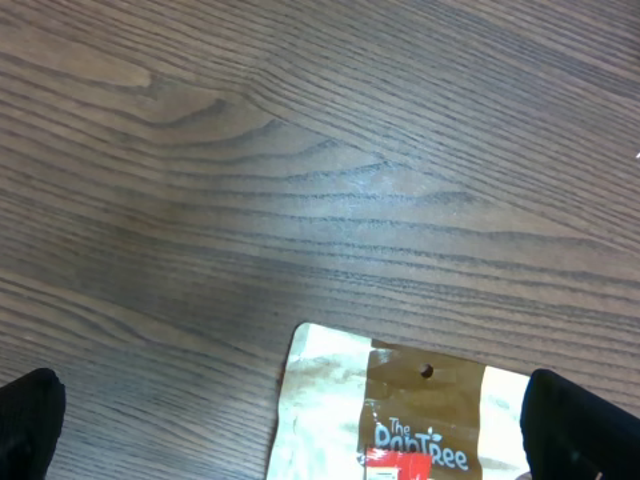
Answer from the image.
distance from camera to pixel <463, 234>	25.6 centimetres.
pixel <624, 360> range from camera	27.8 centimetres.
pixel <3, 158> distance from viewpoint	21.4 centimetres.
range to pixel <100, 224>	22.4 centimetres.
